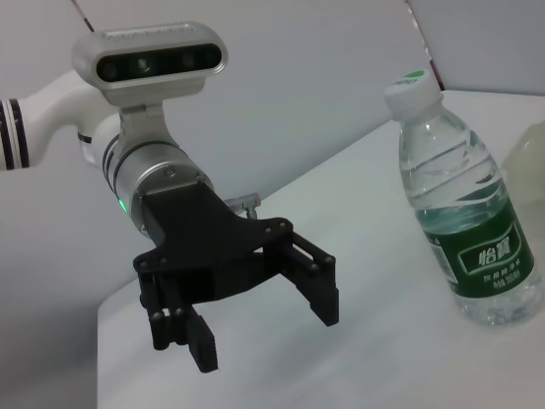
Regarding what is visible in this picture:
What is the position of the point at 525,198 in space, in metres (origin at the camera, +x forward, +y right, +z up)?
(0.432, 0.185, 0.004)

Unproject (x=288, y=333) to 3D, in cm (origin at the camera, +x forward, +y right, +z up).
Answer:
(52.5, 1.4, -11.4)

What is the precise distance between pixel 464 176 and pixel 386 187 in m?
0.333

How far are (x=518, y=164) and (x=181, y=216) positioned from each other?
29.3 centimetres

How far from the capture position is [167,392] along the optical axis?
54.0 cm

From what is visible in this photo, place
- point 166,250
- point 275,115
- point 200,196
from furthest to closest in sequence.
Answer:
1. point 275,115
2. point 200,196
3. point 166,250

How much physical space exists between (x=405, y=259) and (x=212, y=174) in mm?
405

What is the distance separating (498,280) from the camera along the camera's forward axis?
38.1cm

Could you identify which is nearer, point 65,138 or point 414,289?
point 414,289

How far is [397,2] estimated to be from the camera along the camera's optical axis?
86.7 centimetres

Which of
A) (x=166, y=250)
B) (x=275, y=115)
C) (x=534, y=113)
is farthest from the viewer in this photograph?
(x=275, y=115)

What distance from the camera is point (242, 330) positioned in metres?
0.570

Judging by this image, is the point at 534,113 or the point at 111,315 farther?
the point at 111,315

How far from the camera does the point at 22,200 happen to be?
2.591 ft

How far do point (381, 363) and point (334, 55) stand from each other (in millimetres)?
548

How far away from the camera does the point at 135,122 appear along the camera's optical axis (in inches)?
15.75

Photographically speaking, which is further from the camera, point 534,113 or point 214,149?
point 214,149

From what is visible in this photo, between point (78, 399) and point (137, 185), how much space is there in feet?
2.004

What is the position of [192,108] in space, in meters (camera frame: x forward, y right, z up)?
(0.839, -0.111, 0.133)

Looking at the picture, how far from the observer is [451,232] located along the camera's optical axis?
1.226 ft

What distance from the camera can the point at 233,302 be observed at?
63.3cm

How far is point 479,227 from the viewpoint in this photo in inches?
14.47

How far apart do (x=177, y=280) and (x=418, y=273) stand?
0.261 meters
